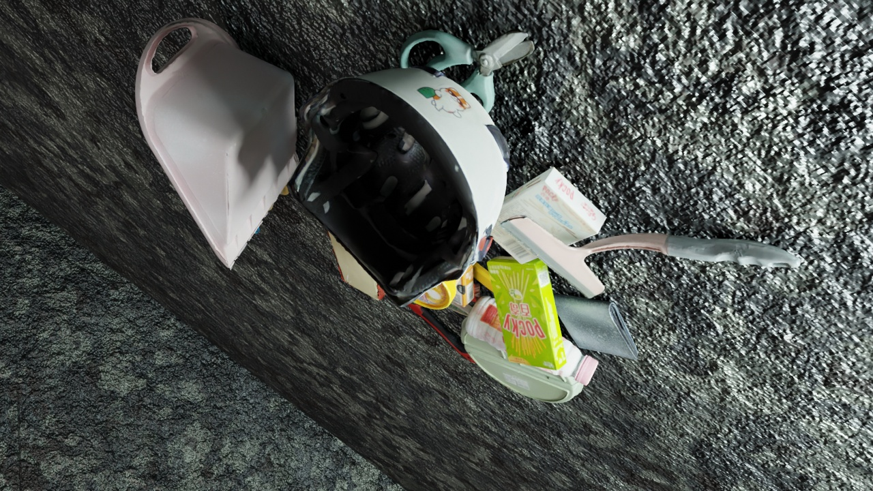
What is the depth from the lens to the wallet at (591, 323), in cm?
86.0
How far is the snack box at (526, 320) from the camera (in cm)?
85.5
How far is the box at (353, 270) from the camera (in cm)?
102.4
